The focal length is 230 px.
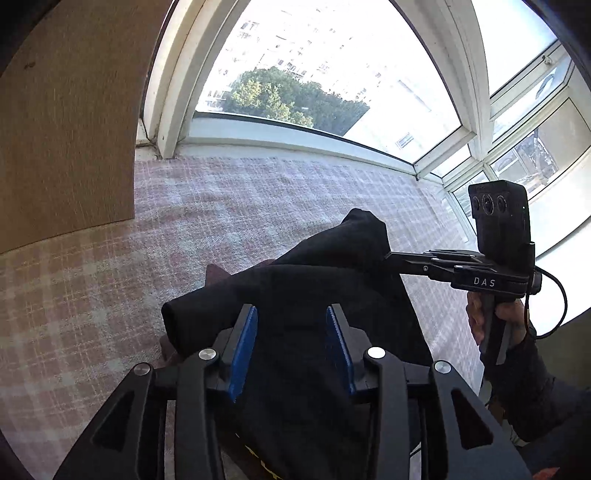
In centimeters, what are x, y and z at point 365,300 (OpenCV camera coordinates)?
(6.6, 4.4, 19.1)

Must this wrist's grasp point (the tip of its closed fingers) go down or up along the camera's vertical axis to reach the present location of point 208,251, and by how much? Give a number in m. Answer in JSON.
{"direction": "up", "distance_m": 0.034}

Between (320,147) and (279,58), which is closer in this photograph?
(279,58)

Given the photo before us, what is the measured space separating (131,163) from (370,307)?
0.230 meters

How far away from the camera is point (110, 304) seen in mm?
133

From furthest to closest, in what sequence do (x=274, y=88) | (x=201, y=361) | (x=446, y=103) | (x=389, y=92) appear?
(x=446, y=103), (x=389, y=92), (x=274, y=88), (x=201, y=361)

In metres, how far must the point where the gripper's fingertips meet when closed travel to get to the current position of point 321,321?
0.050

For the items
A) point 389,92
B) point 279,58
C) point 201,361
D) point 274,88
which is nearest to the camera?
point 201,361

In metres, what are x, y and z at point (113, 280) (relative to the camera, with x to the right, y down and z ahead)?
(-0.145, 0.024, 0.142)

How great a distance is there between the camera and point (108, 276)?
14.1cm

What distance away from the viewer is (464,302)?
53.3 cm

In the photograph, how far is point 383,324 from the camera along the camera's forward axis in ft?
0.628

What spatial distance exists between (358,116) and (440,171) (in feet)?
3.137

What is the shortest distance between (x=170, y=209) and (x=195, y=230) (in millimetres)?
35

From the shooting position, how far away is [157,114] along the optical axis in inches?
7.12

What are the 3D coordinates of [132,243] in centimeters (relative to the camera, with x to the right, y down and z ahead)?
(-13.9, -0.6, 16.5)

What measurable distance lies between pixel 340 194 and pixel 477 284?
0.278m

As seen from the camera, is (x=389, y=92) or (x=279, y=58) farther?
(x=389, y=92)

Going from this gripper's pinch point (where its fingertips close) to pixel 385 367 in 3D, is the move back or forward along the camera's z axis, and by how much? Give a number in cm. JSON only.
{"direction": "back", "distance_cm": 6.9}

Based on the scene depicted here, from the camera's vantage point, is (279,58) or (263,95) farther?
(263,95)

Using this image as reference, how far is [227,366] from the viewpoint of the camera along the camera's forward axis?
0.229ft

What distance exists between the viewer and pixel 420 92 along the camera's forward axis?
1.134 feet

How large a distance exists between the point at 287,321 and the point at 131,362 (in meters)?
0.128

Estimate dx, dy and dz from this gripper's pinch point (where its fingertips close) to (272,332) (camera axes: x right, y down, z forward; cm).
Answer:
(-1.3, 2.4, 2.4)

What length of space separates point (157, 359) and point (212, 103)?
0.972 feet

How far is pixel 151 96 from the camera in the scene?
16.5cm

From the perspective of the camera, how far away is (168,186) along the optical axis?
0.207 metres
